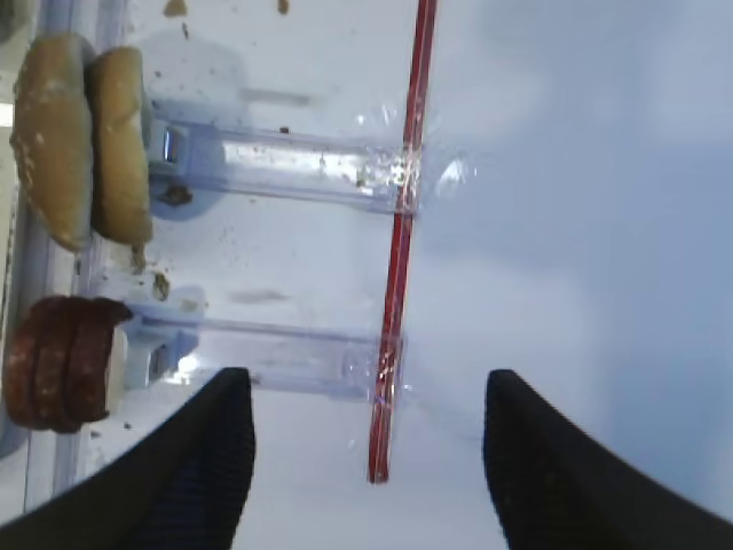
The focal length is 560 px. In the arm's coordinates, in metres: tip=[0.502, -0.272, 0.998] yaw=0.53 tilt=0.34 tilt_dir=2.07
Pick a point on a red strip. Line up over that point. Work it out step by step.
Red strip: at (397, 262)
Going straight down, the gripper lands at: (362, 303)
Error right in the picture ≈ 0.019 m
Error up in the picture ≈ 0.022 m
Picture right, in the arm's axes = (cos(yaw), sin(yaw)) = (cos(0.53), sin(0.53)) = (0.863, 0.506)
Picture up, in the arm's axes = (-sin(yaw), cos(yaw)) = (-0.506, 0.863)
Move = error right × picture right + error up × picture up = 0.019 × (0.863, 0.506) + 0.022 × (-0.506, 0.863) = (0.005, 0.029) m
Goal = tip + move = (0.502, -0.272) + (0.005, 0.029) = (0.507, -0.243) m
Distance to move = √(0.005² + 0.029²) = 0.029 m
Already lined up (within 0.02 m)? 0.029 ≥ 0.02, so no
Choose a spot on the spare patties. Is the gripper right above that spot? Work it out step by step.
Spare patties: at (56, 361)
Going straight down, the gripper lands at: (362, 303)
Error right in the picture ≈ -0.132 m
Error up in the picture ≈ -0.018 m
Picture right, in the arm's axes = (cos(yaw), sin(yaw)) = (cos(0.53), sin(0.53)) = (0.863, 0.506)
Picture up, in the arm's axes = (-sin(yaw), cos(yaw)) = (-0.506, 0.863)
Move = error right × picture right + error up × picture up = -0.132 × (0.863, 0.506) + (-0.018) × (-0.506, 0.863) = (-0.105, -0.082) m
Goal = tip + move = (0.502, -0.272) + (-0.105, -0.082) = (0.397, -0.354) m
Distance to move = √((-0.105)² + (-0.082)²) = 0.133 m
Lined up (within 0.02 m)? 0.133 ≥ 0.02, so no
